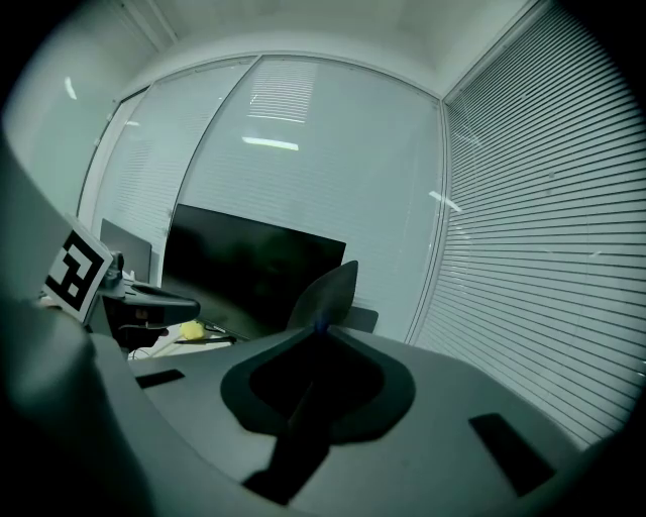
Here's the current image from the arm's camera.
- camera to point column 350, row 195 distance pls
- 582 millimetres, roughly.
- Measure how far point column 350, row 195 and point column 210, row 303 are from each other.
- Close to 625 millimetres.
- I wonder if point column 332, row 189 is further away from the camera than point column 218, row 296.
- Yep
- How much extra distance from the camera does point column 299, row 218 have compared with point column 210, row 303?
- Around 191 millimetres deeper.
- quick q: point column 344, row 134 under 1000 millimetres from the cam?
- Yep
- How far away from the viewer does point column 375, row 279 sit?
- Its depth is about 599 millimetres.
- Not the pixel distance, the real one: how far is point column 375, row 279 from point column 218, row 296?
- Somewhere around 563 millimetres.
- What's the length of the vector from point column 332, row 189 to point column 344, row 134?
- My estimate is 281 millimetres.
